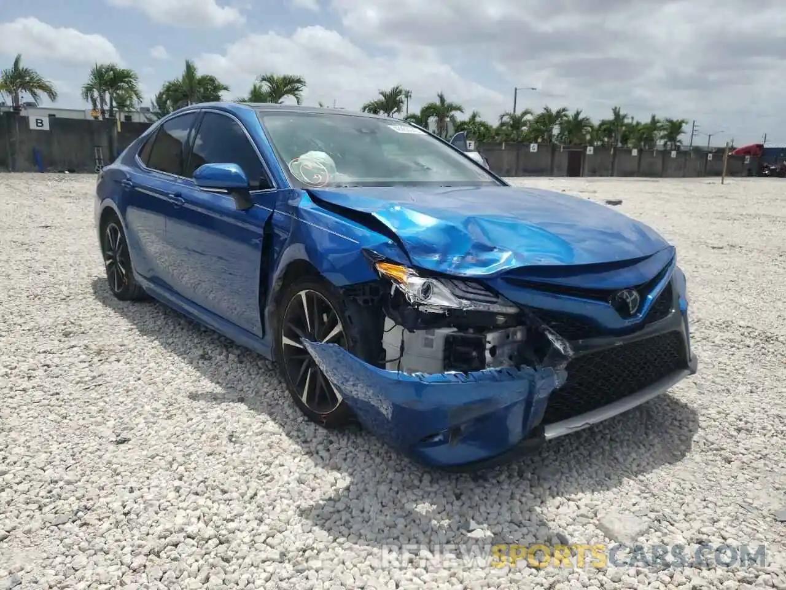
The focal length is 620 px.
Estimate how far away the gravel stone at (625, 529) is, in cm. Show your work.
Opposite edges: (598, 520), (648, 529)
Real size: about 19.1 cm
Size in the image = sqrt((648 - 598)^2 + (529 - 520)^2) = 51 px
Distance = focal length * real size / size in the image = 620 * 19.1 / 51 = 232.2 cm
